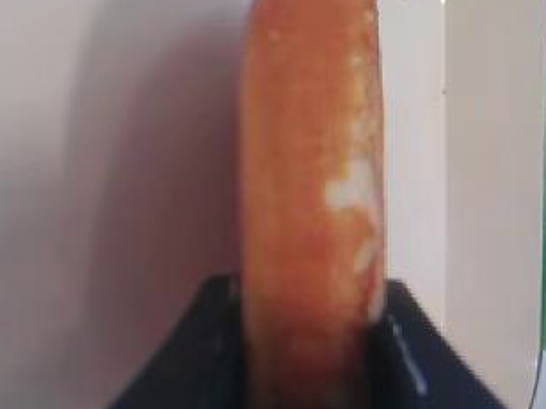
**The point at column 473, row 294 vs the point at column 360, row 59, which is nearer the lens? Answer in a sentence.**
Checking the point at column 473, row 294 against the point at column 360, row 59, the one with less depth is the point at column 360, row 59.

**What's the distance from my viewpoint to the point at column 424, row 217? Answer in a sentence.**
The camera sees the point at column 424, row 217 at a depth of 22.5 centimetres.

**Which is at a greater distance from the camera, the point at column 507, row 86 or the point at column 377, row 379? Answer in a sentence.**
Between the point at column 507, row 86 and the point at column 377, row 379, the greater distance from the camera belongs to the point at column 507, row 86.

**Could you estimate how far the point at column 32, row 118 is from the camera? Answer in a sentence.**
Seen from the camera, the point at column 32, row 118 lies at a depth of 12.9 centimetres.

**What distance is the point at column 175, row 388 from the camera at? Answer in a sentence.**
Relative to the camera, the point at column 175, row 388 sits at a depth of 9.0 centimetres.

